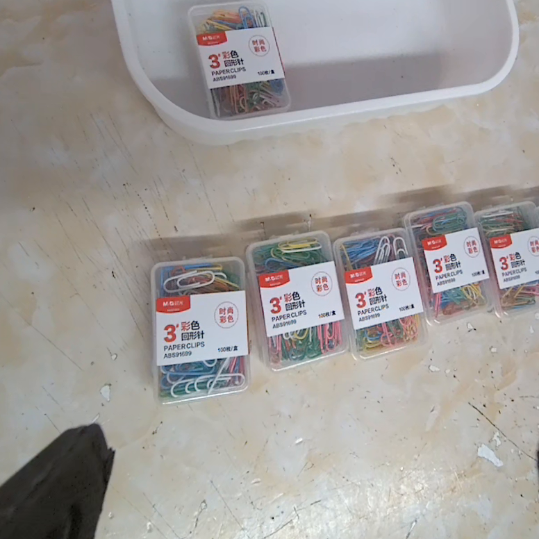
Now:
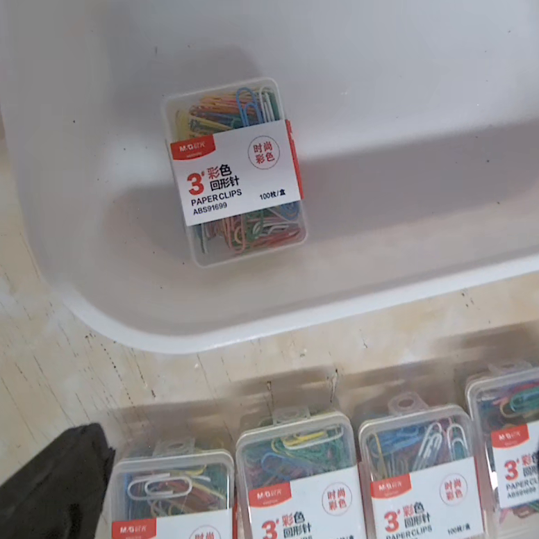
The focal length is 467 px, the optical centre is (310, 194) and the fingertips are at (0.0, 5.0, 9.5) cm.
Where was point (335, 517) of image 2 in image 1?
[321, 296]
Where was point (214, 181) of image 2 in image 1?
[227, 60]
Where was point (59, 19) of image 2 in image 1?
out of view
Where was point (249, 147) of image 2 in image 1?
[249, 41]
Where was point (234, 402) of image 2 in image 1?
[237, 236]
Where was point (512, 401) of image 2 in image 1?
[433, 225]
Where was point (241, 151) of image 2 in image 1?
[244, 43]
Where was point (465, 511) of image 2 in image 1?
[410, 294]
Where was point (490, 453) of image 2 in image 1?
[423, 254]
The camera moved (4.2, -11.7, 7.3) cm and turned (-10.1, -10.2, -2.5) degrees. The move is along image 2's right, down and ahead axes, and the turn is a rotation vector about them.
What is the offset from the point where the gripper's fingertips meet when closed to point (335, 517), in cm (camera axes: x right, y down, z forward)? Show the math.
In image 1: (321, 296)
Lens distortion: small
Without the rotation = (321, 296) rotated by (10.1, 10.2, 2.5) degrees = (402, 215)
Shift in y = 215 - 517 = -302 px
Pixels from centre = 215 - 194 = 21 px
Depth = (focal length * move down - pixels from centre * move ahead) / shift = (467 * (-11.7) - 21 * 7.3) / (-302) = (-5463.9 - 153.3) / (-302) = -5617.2 / (-302) = 18.6 cm
Right of the camera: about 1.0 cm
Down from the camera: about 12.1 cm
Offset = (right, down, depth) - fingertips = (1.0, 12.1, 18.6) - (0.0, 5.0, 9.5) = (1.0, 7.1, 9.1) cm
Between the fingers? no
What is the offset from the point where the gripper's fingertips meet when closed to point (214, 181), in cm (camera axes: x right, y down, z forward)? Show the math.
In image 1: (227, 60)
Lens distortion: small
Without the rotation = (227, 60) rotated by (10.1, 10.2, 2.5) degrees = (316, -34)
Shift in y = -34 - 181 = -215 px
Pixels from centre = -34 - 194 = -228 px
Depth = (focal length * move down - pixels from centre * move ahead) / shift = (467 * (-11.7) - (-228) * 7.3) / (-215) = (-5463.9 - (-1664.4)) / (-215) = -3799.5 / (-215) = 17.7 cm
Right of the camera = (x - centre x) * depth / focal length = (214 - 310) * 17.7 / 467 = -3.6 cm
Down from the camera = (y - centre y) * depth / focal length = (181 - 194) * 17.7 / 467 = -0.5 cm
Offset = (right, down, depth) - fingertips = (-3.6, -0.5, 17.7) - (0.0, 5.0, 9.5) = (-3.6, -5.5, 8.2) cm
Between the fingers? no
